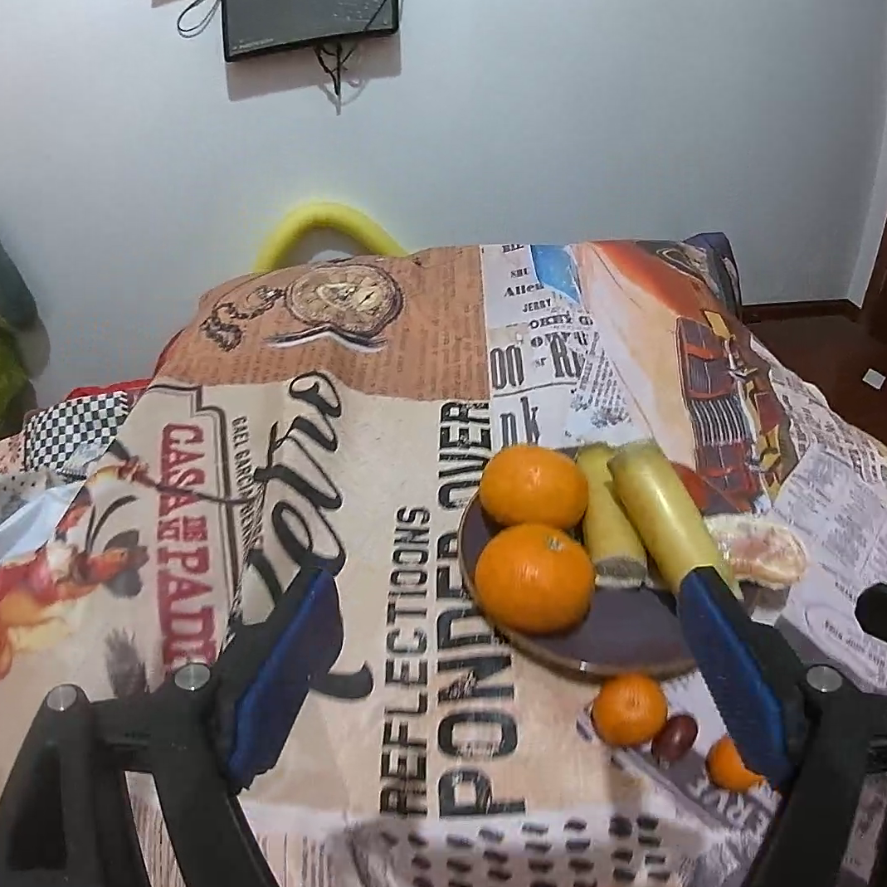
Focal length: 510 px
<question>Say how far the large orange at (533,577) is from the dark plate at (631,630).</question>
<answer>About 7.4 cm apart.</answer>
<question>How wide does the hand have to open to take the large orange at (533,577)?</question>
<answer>6.1 cm</answer>
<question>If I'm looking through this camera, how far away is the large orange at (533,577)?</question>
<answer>The large orange at (533,577) sits about 24.5 cm away.</answer>
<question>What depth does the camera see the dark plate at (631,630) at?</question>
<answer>Roughly 26.9 cm from the viewpoint.</answer>
